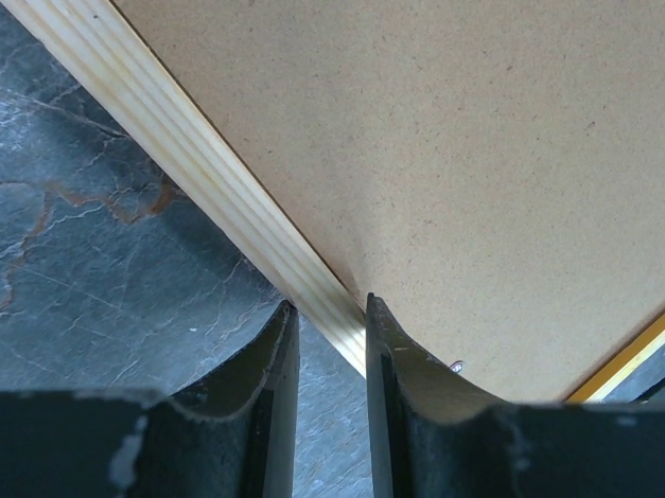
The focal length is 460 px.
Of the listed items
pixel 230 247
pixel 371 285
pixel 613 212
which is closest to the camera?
pixel 230 247

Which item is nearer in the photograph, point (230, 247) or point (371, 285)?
point (230, 247)

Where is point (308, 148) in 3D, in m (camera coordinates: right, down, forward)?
(-0.007, -0.029, 0.132)

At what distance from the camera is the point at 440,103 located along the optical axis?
0.142 meters

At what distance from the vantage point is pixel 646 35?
0.165 meters

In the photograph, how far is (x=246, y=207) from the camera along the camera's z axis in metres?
0.122

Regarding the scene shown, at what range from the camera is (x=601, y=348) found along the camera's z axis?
26.0cm

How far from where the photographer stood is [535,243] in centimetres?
19.2

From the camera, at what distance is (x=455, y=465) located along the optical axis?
0.100 feet

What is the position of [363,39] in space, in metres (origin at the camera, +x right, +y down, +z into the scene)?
(0.008, -0.056, 0.124)

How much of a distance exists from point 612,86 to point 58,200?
0.188m

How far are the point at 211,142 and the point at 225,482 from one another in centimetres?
9.5

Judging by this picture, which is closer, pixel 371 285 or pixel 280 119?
pixel 280 119

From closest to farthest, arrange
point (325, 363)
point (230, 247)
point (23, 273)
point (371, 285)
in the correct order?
point (325, 363), point (23, 273), point (230, 247), point (371, 285)

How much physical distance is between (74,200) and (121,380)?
0.061m

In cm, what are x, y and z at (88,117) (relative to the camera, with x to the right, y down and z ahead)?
(-5.8, -3.1, 10.9)

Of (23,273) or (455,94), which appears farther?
(455,94)

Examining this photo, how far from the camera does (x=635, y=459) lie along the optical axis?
31 mm

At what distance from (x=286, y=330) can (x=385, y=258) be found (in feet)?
0.180

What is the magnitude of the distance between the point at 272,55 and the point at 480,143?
0.256 ft

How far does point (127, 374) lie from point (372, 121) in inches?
4.30

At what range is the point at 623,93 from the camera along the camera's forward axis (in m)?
0.173

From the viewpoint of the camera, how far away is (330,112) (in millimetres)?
129
